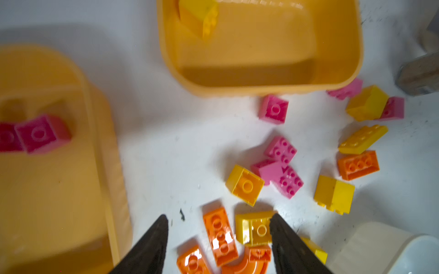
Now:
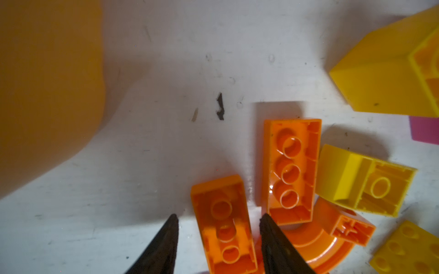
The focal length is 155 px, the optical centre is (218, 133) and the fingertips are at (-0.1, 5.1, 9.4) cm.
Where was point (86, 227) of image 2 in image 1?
out of view
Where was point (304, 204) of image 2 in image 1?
[232, 249]
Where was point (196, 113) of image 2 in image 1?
[172, 221]
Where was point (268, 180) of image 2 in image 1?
[212, 243]
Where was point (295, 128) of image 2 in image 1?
[218, 214]
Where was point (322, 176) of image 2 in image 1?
[237, 232]
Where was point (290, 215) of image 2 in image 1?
[227, 257]
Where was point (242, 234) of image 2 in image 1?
[206, 272]
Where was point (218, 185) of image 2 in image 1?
[188, 254]
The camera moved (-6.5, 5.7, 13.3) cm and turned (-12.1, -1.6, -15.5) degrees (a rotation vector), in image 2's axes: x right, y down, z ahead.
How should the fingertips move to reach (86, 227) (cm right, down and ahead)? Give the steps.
Match in image 1: out of view, so can't triangulate
Estimated depth ~ 9.9 cm
Right of the camera ~ -8.5 cm
Down from the camera ~ 5.7 cm
Offset = (right, down, depth) - fingertips = (-8.5, 5.7, 9.9) - (-0.1, 5.1, 9.4) = (-8.4, 0.6, 0.5) cm
If I closed now, would that point be between the fingertips? no
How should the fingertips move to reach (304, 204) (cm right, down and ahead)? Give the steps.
Match in image 1: (232, 249)
Lens distortion: small
With the camera's turn undone = (232, 249) rotated by (12.1, 1.6, 15.5) degrees = (211, 205)
Shift in x = 211 - 304 = -93 px
Pixels from centre = 211 - 218 = -7 px
Depth = (focal length * move right - pixels from centre * move ahead) / shift = (155 * (-6.5) - (-7) * 13.3) / (-93) = (-1007.5 - (-93.1)) / (-93) = -914.4 / (-93) = 9.8 cm
Right of the camera ~ 5.5 cm
Down from the camera ~ 4.2 cm
Offset = (right, down, depth) - fingertips = (5.5, 4.2, 9.8) - (-0.1, 5.1, 9.4) = (5.6, -0.9, 0.4) cm
If I closed now, would that point be between the fingertips? no
